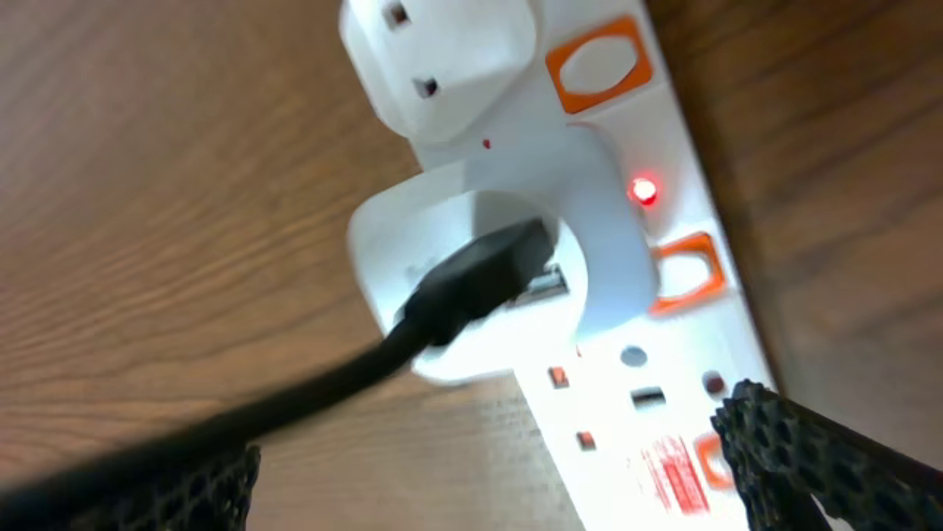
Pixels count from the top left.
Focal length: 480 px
required end effector move to reach the small red indicator seen at (650, 193): 0.044 m to the right, 0.039 m up, 0.039 m forward
TCP to the white adapter seen at (439, 52) along tool axis: 0.053 m
lateral correction for the white adapter seen at (439, 52): 0.007 m to the left
